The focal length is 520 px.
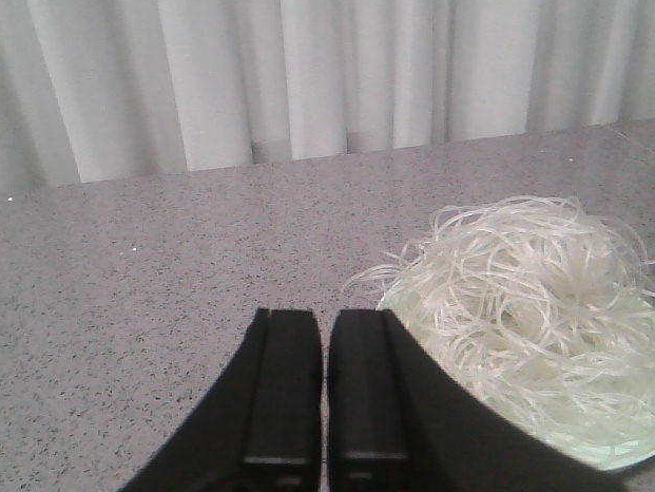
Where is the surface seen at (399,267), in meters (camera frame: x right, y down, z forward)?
(0.060, 0.018, 0.430)

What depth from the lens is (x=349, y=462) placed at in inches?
3.00

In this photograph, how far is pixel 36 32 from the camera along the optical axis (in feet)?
1.79

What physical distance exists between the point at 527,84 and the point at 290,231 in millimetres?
367

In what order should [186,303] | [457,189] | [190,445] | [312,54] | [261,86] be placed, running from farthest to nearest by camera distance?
1. [261,86]
2. [312,54]
3. [457,189]
4. [186,303]
5. [190,445]

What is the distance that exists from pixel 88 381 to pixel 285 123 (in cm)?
41.5

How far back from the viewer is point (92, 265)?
468 millimetres

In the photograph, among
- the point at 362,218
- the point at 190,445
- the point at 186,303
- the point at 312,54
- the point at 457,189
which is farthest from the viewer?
the point at 312,54

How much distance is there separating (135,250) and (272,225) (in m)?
0.13

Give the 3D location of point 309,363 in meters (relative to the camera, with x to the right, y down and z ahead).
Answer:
(-0.003, 0.021, 0.095)

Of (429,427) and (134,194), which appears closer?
(429,427)

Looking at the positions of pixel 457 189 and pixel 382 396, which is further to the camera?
pixel 457 189

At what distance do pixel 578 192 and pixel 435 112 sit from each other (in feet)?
0.72

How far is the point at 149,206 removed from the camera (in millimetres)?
562

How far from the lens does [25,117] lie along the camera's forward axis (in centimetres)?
63.8

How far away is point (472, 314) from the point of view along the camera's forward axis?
0.30 m

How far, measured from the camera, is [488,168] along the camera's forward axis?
581 millimetres

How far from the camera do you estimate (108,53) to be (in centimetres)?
58.8

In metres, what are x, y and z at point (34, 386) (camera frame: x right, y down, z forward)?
(-0.191, 0.092, 0.344)

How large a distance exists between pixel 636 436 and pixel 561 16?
0.53m

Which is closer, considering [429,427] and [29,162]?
[429,427]

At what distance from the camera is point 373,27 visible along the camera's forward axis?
0.60m

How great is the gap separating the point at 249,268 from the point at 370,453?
0.38 m
